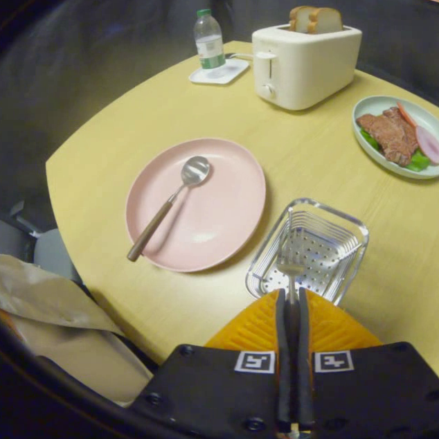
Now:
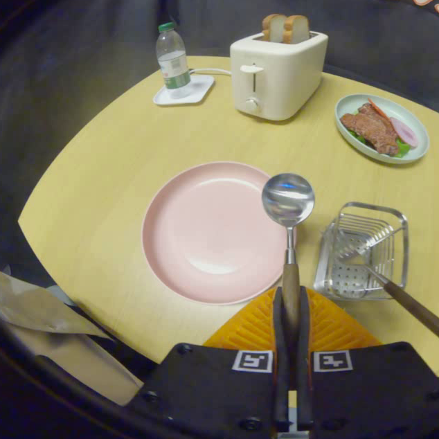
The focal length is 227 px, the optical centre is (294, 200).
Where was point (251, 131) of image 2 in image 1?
[265, 116]
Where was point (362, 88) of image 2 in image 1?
[395, 92]
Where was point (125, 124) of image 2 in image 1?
[157, 96]
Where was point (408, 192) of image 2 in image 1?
[413, 211]
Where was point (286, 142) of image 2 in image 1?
[293, 133]
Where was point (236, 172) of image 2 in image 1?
[229, 151]
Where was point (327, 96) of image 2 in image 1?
[356, 94]
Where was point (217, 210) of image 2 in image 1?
[199, 186]
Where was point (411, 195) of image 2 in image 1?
[415, 216]
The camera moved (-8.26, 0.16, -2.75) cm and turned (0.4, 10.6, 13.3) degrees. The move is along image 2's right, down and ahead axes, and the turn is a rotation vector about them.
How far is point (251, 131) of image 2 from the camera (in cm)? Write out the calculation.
In image 1: (265, 116)
Lens distortion: too large to triangulate
Depth ≈ 39.0 cm
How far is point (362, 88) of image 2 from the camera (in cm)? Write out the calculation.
In image 1: (395, 92)
Lens distortion: too large to triangulate
Depth ≈ 50.7 cm
